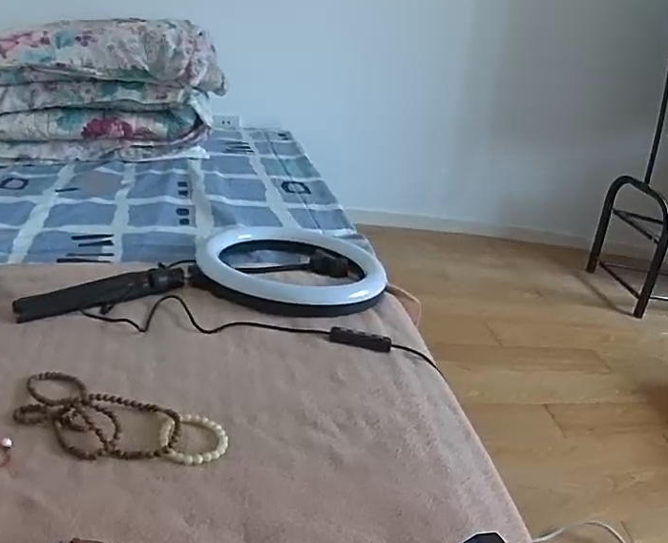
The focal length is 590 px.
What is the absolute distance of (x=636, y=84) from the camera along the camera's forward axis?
1928mm

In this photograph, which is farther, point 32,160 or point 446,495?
point 32,160

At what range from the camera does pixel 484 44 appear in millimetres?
1791

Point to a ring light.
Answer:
(291, 271)

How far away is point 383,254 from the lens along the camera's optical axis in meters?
1.762

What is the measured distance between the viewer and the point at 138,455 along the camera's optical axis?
42.9cm

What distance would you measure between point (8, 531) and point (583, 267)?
79.22 inches

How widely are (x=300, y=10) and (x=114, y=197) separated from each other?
93.8 centimetres

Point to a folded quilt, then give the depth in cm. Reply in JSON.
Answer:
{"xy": [61, 91], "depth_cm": 116.0}

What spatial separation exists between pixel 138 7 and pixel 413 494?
1562 millimetres

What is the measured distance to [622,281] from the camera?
1.811m

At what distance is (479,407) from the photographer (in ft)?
3.670

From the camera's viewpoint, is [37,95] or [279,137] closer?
[37,95]

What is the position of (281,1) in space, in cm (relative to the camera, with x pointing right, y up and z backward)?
(-11.7, 80.6, -161.9)

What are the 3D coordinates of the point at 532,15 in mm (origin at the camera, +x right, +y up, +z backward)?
(694, 864, -1772)

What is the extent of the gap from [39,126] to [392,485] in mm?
1115

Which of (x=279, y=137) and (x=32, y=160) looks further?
(x=279, y=137)

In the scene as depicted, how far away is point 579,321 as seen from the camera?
62.12 inches

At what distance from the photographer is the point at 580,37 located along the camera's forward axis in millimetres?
1829
